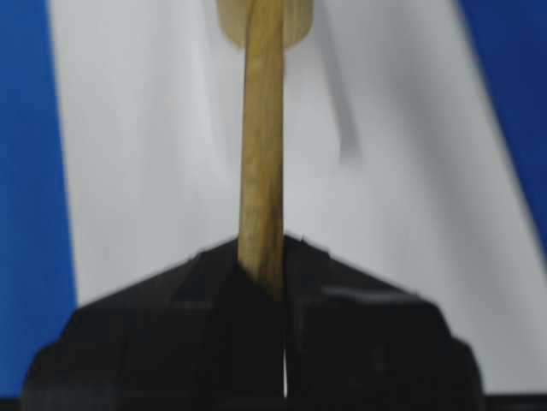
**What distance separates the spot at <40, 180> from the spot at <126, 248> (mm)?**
66 millimetres.

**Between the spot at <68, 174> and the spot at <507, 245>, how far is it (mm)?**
239 millimetres.

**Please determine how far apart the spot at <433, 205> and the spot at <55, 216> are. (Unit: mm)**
203 millimetres.

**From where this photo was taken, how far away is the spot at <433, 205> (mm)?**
298 millimetres.

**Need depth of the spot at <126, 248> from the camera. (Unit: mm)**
292 millimetres.

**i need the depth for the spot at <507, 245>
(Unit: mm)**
289 millimetres.

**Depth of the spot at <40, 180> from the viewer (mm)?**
307 millimetres.

